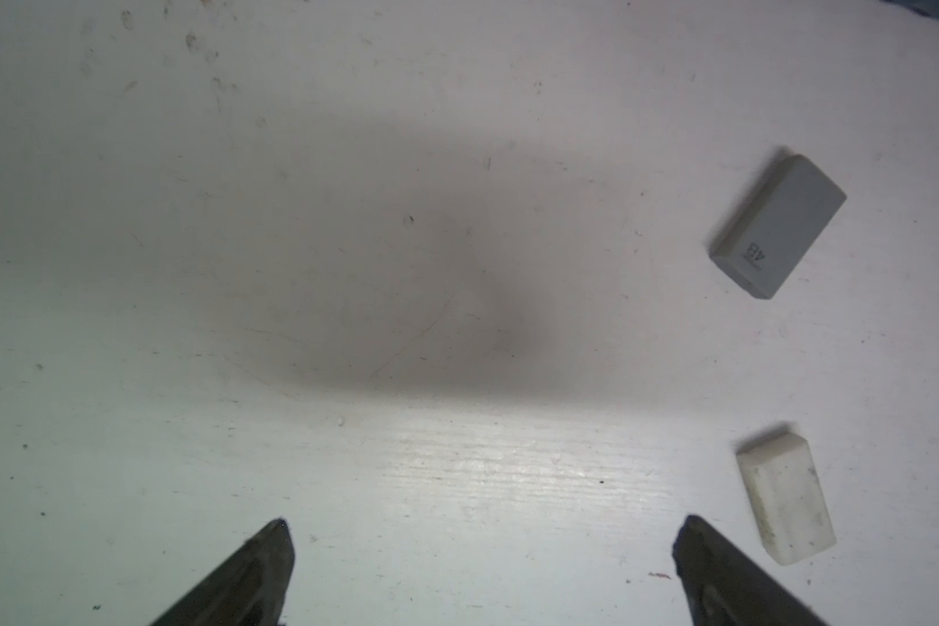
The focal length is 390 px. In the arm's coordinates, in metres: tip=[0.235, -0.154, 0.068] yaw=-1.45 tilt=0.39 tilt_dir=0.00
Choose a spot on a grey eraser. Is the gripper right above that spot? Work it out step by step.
Grey eraser: at (798, 200)
Going straight down, the gripper lands at: (480, 441)
Offset right in the picture: about 0.115 m
Offset up in the picture: about 0.087 m
Picture right, in the arm's axes = (cos(yaw), sin(yaw)) = (cos(-1.45), sin(-1.45)) = (0.121, -0.993)
Picture up, in the arm's axes = (-sin(yaw), cos(yaw)) = (0.993, 0.121)
Move = offset right * picture right + offset up * picture up = 0.115 * (0.121, -0.993) + 0.087 * (0.993, 0.121) = (0.100, -0.104) m
Goal = tip + move = (0.235, -0.154) + (0.100, -0.104) = (0.335, -0.258) m
Distance to move = sqrt(0.100^2 + (-0.104)^2) = 0.144 m
Lined up (within 0.02 m)? 0.144 >= 0.02, so no
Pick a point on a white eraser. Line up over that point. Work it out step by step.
White eraser: at (775, 466)
Going straight down, the gripper lands at: (480, 441)
Offset right in the picture: about 0.114 m
Offset up in the picture: about -0.008 m
Picture right, in the arm's axes = (cos(yaw), sin(yaw)) = (cos(-1.45), sin(-1.45)) = (0.121, -0.993)
Picture up, in the arm's axes = (-sin(yaw), cos(yaw)) = (0.993, 0.121)
Move = offset right * picture right + offset up * picture up = 0.114 * (0.121, -0.993) + (-0.008) * (0.993, 0.121) = (0.006, -0.114) m
Goal = tip + move = (0.235, -0.154) + (0.006, -0.114) = (0.241, -0.268) m
Distance to move = sqrt(0.006^2 + (-0.114)^2) = 0.114 m
Lined up before the move (within 0.02 m)? 0.114 >= 0.02, so no
